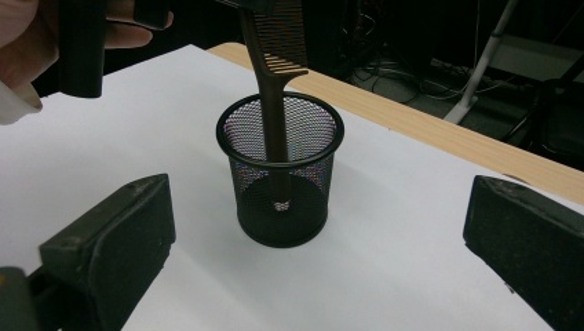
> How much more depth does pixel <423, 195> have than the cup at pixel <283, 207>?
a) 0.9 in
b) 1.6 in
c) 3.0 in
c) 3.0 in
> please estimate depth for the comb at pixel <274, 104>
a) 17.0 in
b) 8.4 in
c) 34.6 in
b) 8.4 in
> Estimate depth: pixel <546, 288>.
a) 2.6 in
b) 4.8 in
a) 2.6 in
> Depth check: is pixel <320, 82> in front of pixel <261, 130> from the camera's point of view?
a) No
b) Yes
a) No
